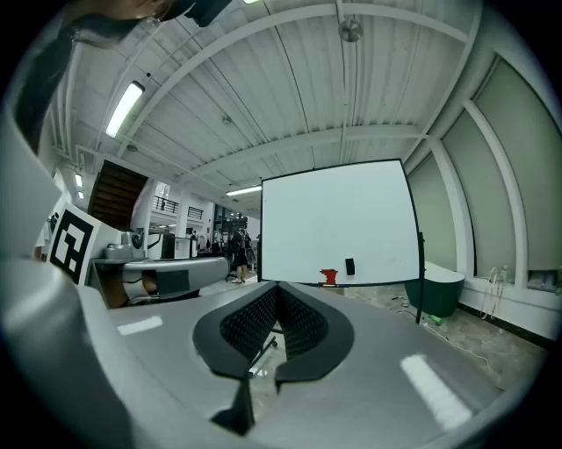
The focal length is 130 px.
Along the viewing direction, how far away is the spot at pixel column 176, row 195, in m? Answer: Roughly 3.46 m
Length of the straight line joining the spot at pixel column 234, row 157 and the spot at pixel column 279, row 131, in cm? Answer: Roughly 93 cm
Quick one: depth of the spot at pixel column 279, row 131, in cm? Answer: Roughly 173 cm
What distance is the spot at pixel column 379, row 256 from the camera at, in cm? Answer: Roughly 65 cm
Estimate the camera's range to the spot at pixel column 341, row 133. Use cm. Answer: Roughly 158 cm
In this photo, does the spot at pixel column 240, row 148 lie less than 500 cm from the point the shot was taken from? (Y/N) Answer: Y
